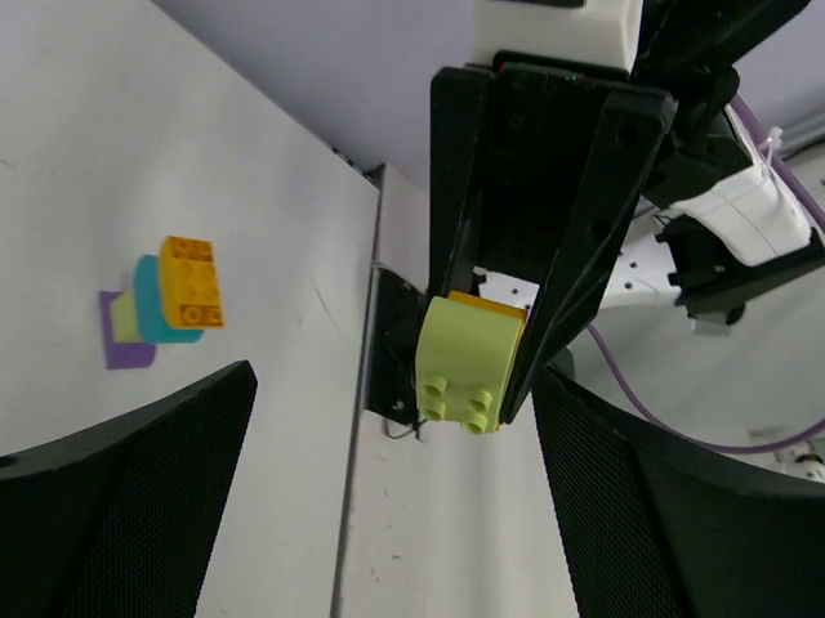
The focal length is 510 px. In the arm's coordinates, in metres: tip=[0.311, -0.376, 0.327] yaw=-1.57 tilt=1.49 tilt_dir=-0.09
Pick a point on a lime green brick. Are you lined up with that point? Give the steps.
Lime green brick: at (468, 341)
Spot straight below the gripper: (58, 506)
Offset right in the image ~ 0.023 m
Offset up in the image ~ 0.017 m
Image right, in the arm's axes = (cos(yaw), sin(yaw)) = (cos(-1.57), sin(-1.57)) = (0.001, -1.000)
Image up, in the arm's axes = (-sin(yaw), cos(yaw)) = (1.000, 0.001)
Move = offset right * image right + offset up * image up = 0.023 * (0.001, -1.000) + 0.017 * (1.000, 0.001) = (0.017, -0.023) m
Target = tip + move = (0.311, -0.376) + (0.017, -0.023) = (0.328, -0.399) m
Distance to move = sqrt(0.017**2 + (-0.023)**2) = 0.029 m
Lined up (within 0.02 m)? 0.029 >= 0.02, so no
